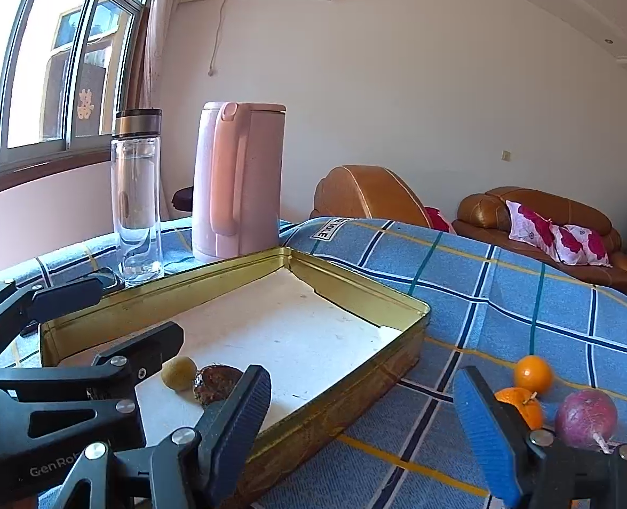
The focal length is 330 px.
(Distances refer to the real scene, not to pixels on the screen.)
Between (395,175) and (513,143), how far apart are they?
1.758m

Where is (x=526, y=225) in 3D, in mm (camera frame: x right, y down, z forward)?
(1537, -249, 2019)

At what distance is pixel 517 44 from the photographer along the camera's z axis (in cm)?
208.3

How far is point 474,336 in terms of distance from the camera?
0.975 ft

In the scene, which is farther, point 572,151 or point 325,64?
point 572,151

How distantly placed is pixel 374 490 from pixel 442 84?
109.29 inches

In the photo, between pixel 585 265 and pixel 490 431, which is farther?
pixel 585 265

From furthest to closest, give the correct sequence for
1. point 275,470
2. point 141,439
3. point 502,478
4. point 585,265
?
point 585,265, point 275,470, point 141,439, point 502,478

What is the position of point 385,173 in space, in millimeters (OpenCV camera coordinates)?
(331, -388, 1492)

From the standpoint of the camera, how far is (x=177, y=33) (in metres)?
1.988

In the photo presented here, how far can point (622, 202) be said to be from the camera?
2.559m

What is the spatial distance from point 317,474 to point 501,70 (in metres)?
3.124

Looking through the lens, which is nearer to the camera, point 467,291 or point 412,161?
point 467,291

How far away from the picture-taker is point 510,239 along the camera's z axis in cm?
202.7

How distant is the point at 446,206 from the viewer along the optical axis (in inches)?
102.00

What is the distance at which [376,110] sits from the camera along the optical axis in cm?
232.3

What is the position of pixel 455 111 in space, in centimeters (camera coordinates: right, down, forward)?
(111.8, -121.1, 232.6)

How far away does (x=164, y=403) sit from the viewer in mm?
196

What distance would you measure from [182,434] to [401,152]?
103.12 inches

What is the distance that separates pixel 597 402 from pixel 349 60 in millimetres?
2581

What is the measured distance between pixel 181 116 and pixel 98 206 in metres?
1.064

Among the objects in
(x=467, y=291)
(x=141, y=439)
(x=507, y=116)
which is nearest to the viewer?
(x=141, y=439)

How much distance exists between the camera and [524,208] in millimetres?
2133
